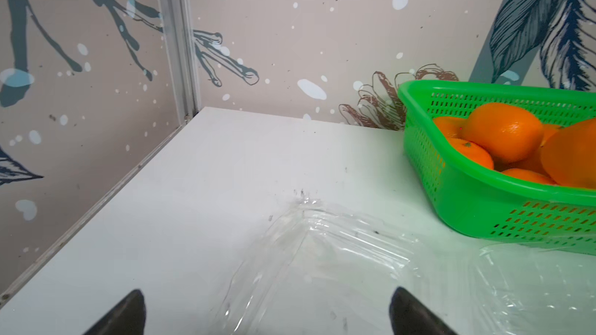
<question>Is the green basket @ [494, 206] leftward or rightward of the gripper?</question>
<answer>right</answer>
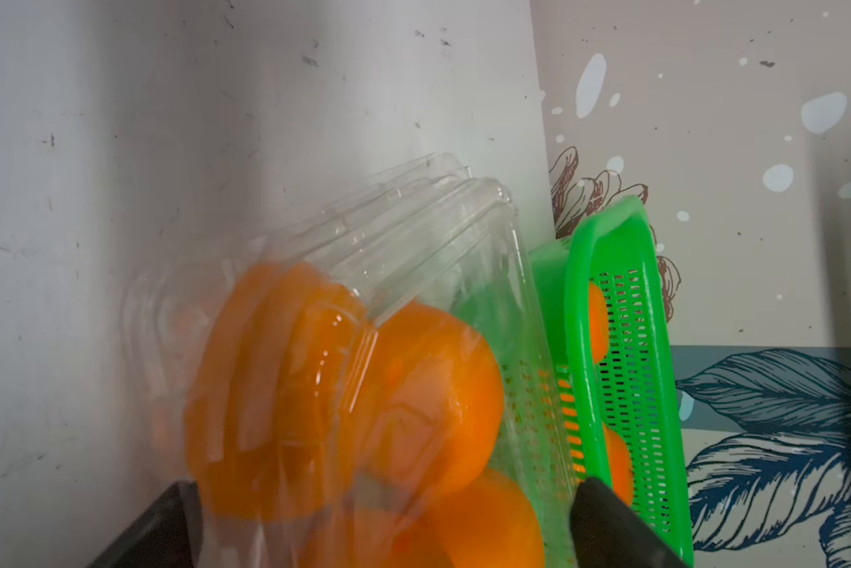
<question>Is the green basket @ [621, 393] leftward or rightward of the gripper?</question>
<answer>right</answer>
